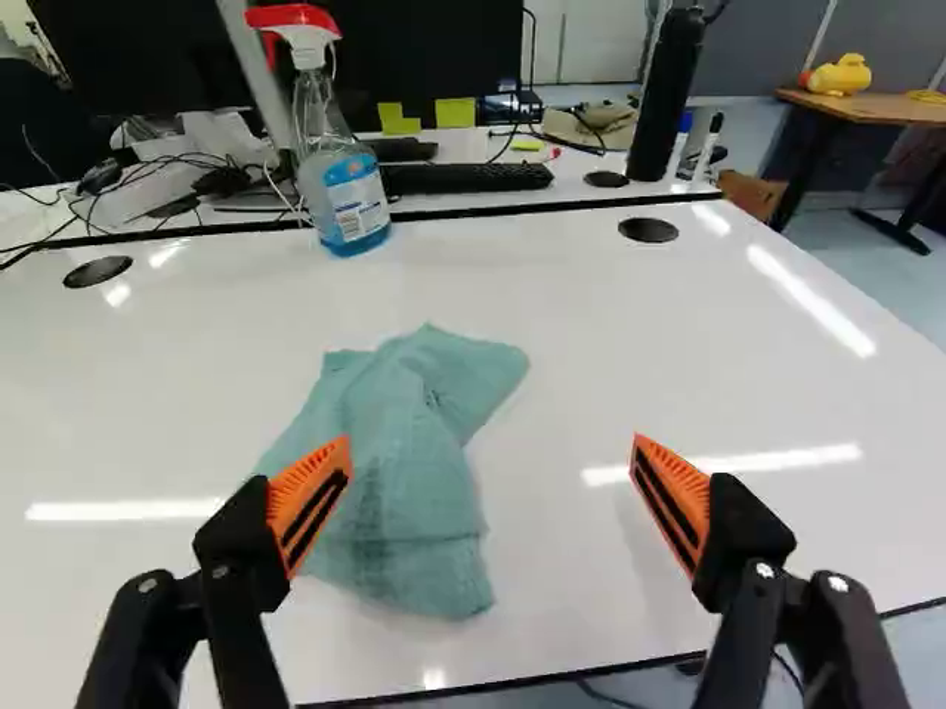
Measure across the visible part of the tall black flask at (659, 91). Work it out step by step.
True span ≈ 6.8 cm
Edges: (646, 88), (685, 99)
Apparent span = √((685 − 646)² + (99 − 88)²) = 41 px
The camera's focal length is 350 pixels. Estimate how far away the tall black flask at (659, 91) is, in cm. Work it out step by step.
Depth = focal length × true span / apparent span = 350 × 6.8 / 41 = 58.0 cm
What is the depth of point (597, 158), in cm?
80.9
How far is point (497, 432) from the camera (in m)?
0.288
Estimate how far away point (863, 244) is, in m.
2.078
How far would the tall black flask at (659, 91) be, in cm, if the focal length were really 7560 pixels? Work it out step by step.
Depth = focal length × true span / apparent span = 7560 × 6.8 / 41 = 1253.9 cm
